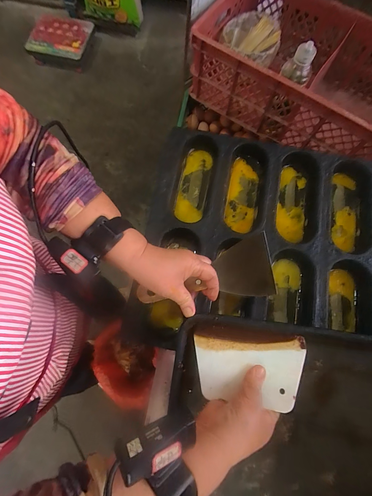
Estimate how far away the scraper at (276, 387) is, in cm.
33.1
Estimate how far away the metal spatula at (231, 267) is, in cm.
35.8
